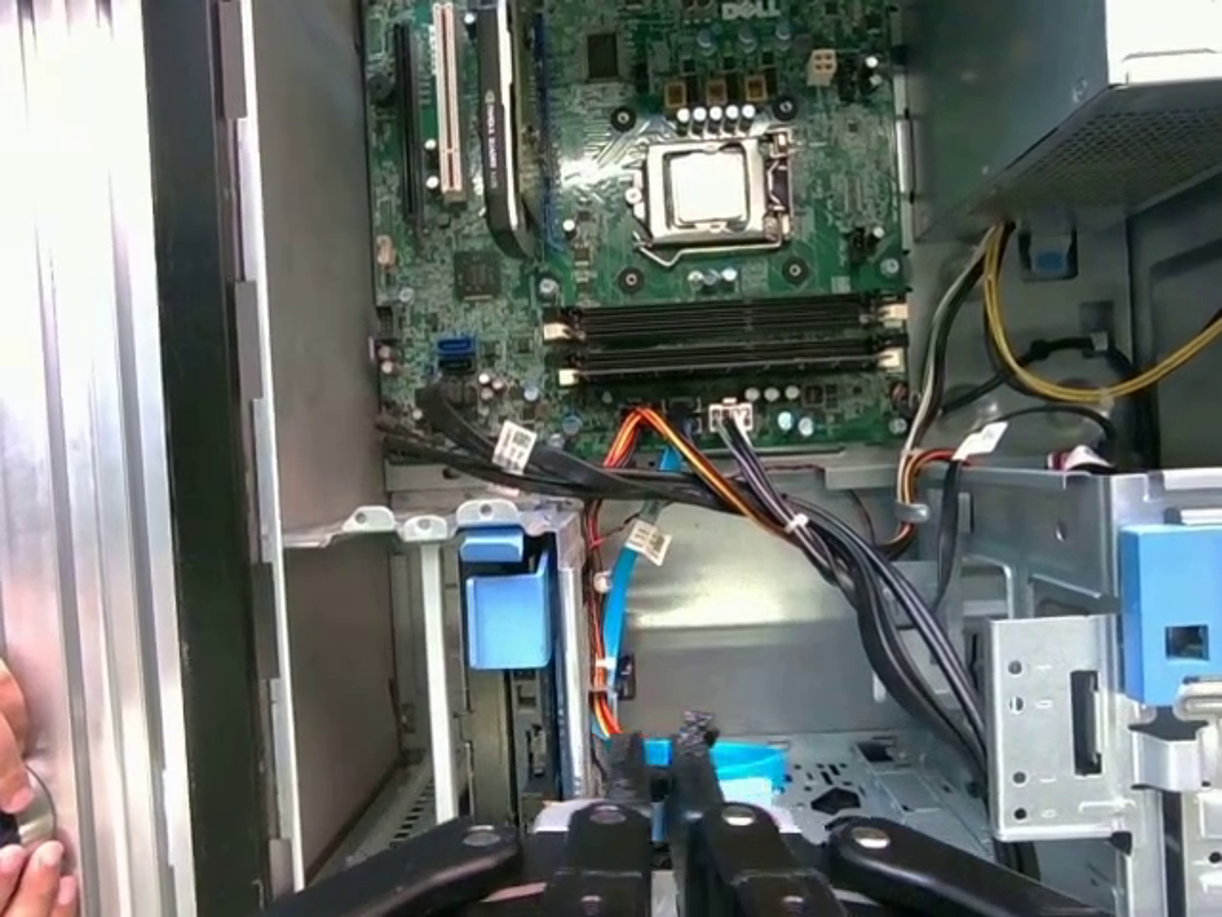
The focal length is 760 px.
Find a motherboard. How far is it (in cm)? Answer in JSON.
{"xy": [638, 195], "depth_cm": 34.7}
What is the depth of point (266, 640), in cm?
20.4
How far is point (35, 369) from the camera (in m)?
0.38
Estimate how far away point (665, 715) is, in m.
0.37
